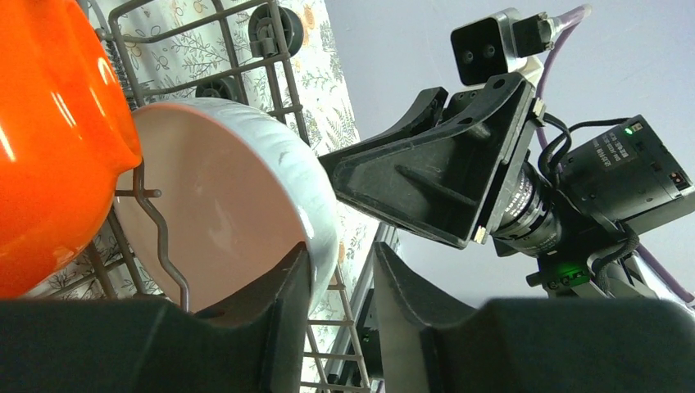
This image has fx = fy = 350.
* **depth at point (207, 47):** 27.1 centimetres.
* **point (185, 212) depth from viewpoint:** 16.2 centimetres.
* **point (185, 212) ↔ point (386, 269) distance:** 10.4 centimetres.
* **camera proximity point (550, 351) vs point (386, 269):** Point (550, 351).
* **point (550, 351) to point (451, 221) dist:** 16.6 centimetres.
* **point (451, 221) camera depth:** 19.3 centimetres.
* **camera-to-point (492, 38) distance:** 22.9 centimetres.
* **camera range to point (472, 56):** 24.6 centimetres.
